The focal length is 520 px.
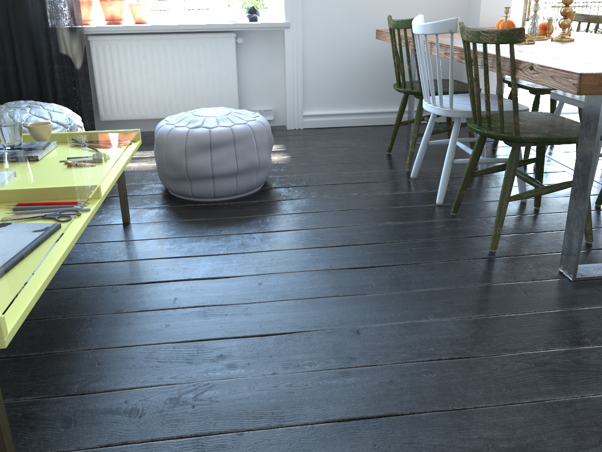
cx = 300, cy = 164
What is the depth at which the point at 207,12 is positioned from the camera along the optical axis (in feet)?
13.1

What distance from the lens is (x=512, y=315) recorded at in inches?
61.8

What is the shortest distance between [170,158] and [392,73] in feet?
6.61

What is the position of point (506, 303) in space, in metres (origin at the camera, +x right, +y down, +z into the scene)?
(0.65, 0.44, 1.63)

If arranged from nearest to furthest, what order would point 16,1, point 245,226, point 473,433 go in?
1. point 473,433
2. point 245,226
3. point 16,1

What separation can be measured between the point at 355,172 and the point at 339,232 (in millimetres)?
785

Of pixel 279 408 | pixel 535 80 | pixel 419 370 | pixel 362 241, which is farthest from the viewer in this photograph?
pixel 362 241

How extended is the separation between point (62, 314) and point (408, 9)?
3029 millimetres

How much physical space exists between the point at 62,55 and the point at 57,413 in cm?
274

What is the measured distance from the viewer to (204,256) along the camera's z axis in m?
1.97

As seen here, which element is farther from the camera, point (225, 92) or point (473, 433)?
point (225, 92)

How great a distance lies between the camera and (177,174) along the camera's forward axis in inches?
96.4

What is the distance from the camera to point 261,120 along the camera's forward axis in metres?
2.60

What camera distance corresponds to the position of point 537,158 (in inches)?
88.2

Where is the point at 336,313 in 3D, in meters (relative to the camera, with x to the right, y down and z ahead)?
(0.11, 0.46, 1.60)

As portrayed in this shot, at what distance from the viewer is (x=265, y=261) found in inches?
75.7

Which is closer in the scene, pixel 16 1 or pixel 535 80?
pixel 535 80

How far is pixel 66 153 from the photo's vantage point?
8.91m

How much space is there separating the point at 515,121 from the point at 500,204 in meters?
0.32

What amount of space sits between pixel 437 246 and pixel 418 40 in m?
0.95

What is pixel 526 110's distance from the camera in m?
2.30

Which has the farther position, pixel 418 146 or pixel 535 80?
pixel 418 146

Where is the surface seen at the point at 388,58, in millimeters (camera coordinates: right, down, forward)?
(641, -775, 3801)
